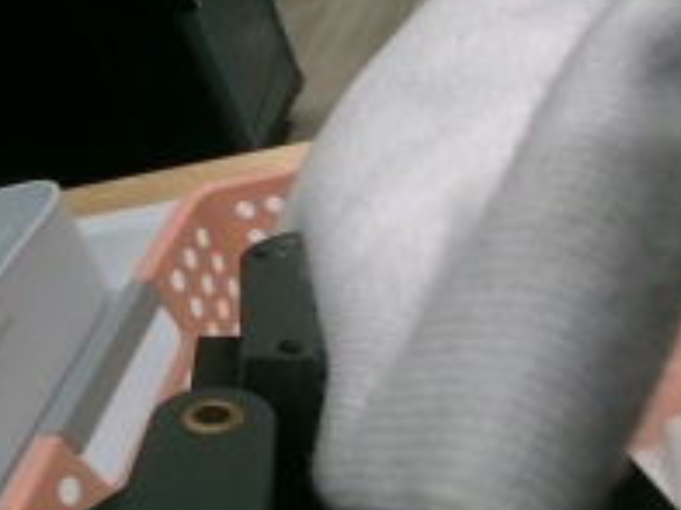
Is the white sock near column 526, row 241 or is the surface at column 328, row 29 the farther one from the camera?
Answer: the surface at column 328, row 29
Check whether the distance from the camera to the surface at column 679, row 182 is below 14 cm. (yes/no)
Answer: yes
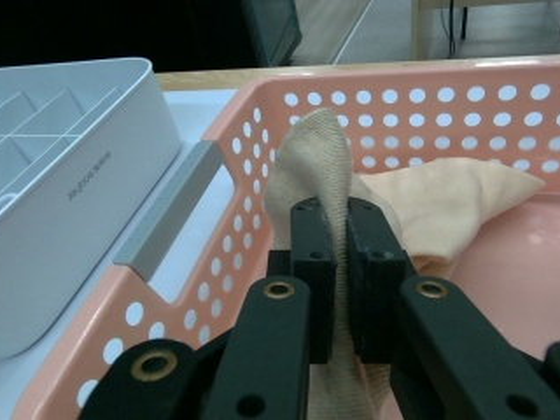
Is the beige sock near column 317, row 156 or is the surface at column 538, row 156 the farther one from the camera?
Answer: the surface at column 538, row 156
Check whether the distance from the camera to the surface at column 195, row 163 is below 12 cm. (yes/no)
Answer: no
